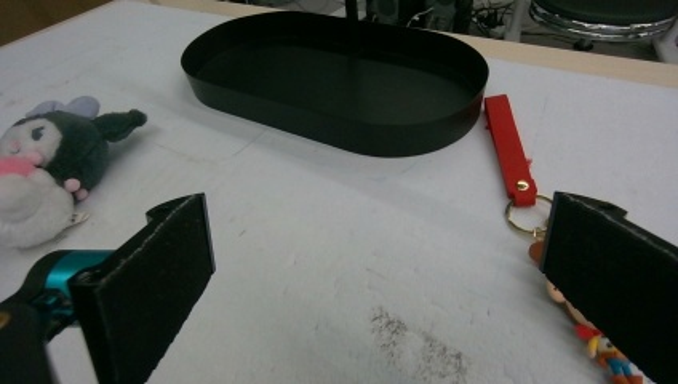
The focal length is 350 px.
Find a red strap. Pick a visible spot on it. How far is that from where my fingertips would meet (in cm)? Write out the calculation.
Where the fingertips would meet: pixel (366, 211), depth ≈ 11.2 cm
Red strap: pixel (518, 183), depth ≈ 22.0 cm
Ahead = object depth - fingertip depth = 22.0 - 11.2 = 10.8 cm
Right of the fingertips ≈ 10.6 cm
Down from the fingertips ≈ -1.2 cm
Total distance = sqrt(ahead^2 + right^2 + down^2) = sqrt(10.8^2 + 10.6^2 + (-1.2)^2) = 15.2 cm
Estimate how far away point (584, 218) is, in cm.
7.8
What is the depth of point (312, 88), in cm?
33.1
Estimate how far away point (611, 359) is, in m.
0.15
